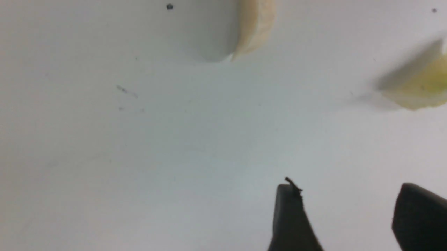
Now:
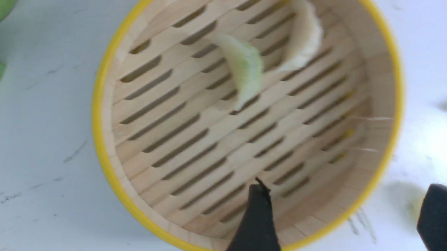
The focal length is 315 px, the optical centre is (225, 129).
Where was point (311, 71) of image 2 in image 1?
out of view
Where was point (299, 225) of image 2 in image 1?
out of view
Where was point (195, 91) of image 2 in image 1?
out of view
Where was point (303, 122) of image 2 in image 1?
out of view
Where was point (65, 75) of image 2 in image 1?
out of view
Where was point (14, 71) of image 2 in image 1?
out of view
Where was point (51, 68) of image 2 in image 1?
out of view
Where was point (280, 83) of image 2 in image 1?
out of view
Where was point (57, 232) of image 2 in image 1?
out of view
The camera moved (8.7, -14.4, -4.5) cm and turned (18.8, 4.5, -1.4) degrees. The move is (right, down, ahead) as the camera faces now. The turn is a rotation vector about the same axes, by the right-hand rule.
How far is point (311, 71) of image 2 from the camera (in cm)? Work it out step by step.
In image 1: out of view, so can't triangulate
Depth by eye ≈ 25.6 cm
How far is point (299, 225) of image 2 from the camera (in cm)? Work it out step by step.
In image 1: out of view, so can't triangulate
Depth by eye ≈ 25.6 cm
